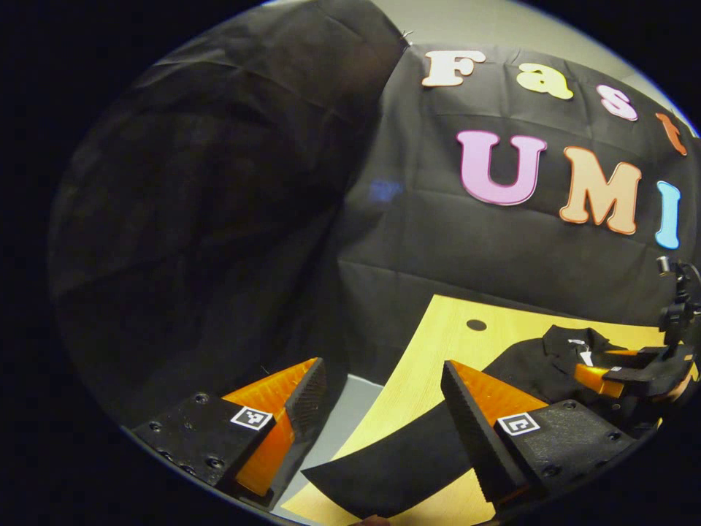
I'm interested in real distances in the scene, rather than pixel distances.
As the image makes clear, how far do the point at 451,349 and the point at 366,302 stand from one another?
0.568 m

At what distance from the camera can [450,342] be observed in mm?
400

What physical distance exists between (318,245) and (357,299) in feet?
1.145

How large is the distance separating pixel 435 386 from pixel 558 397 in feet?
0.674

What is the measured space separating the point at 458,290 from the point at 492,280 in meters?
0.128

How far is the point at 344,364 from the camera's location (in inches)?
40.61

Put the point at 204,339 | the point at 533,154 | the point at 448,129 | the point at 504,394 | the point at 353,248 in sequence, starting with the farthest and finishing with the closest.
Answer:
the point at 353,248, the point at 448,129, the point at 533,154, the point at 204,339, the point at 504,394

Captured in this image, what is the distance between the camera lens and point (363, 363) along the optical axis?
41.46 inches

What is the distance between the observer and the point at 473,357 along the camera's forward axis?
350 mm

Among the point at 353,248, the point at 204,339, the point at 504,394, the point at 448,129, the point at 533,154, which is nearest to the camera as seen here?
the point at 504,394

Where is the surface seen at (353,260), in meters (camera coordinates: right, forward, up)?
(0.012, 0.905, 0.011)

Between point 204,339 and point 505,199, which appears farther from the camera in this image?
point 505,199

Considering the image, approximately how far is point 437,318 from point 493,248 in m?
0.370

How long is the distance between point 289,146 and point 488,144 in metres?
0.616

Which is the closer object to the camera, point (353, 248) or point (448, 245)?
point (448, 245)

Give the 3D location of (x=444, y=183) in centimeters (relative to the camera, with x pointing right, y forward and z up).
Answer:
(30.8, 69.3, 31.2)

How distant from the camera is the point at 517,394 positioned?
0.231 ft

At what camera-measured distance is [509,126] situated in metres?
0.506

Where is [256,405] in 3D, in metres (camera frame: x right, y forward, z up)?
(-0.045, 0.079, -0.071)

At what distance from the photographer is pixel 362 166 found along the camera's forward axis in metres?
0.824

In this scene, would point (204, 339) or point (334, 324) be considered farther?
point (334, 324)

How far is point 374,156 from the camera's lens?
796mm

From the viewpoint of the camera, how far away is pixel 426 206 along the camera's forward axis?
2.445 feet
